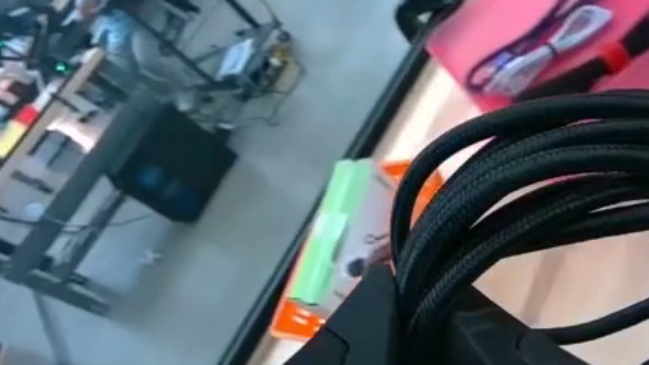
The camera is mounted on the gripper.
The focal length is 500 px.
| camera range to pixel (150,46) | 313.1 cm |
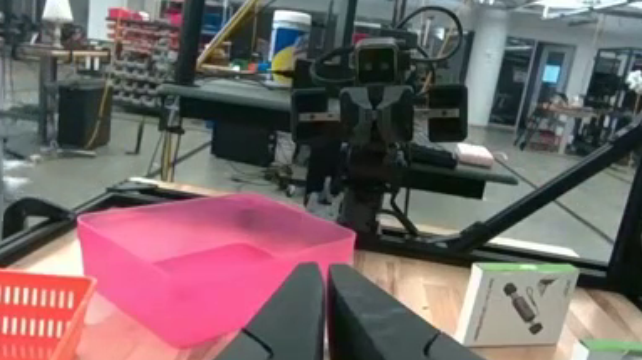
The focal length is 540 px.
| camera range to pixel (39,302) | 42.5 cm |
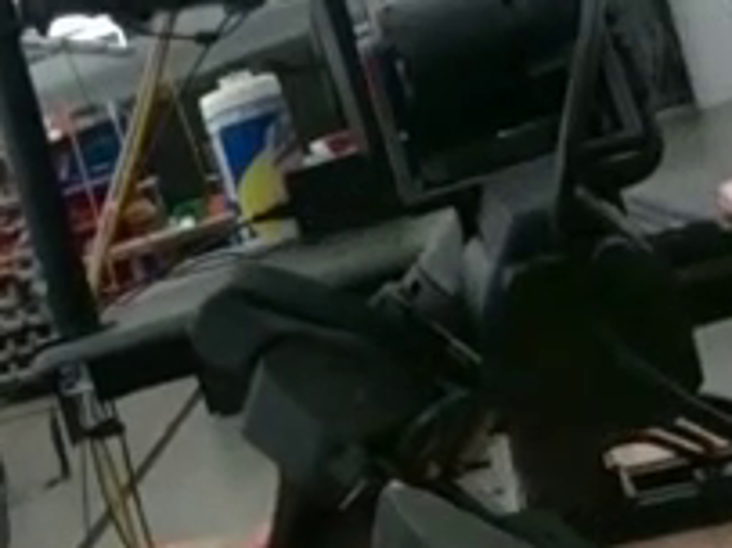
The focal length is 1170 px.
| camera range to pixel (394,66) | 40.7 cm |
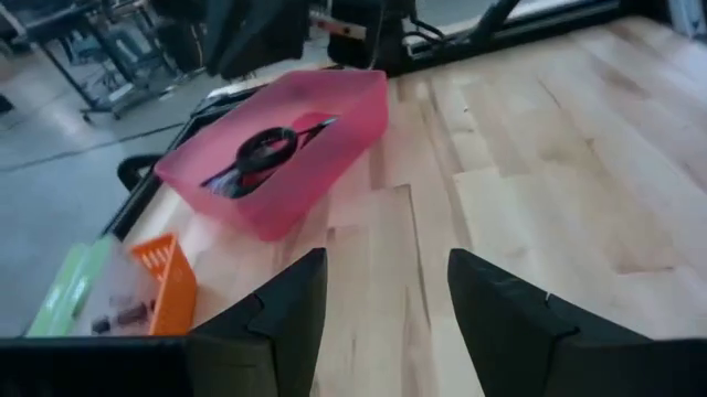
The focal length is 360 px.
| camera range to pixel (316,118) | 54.6 cm |
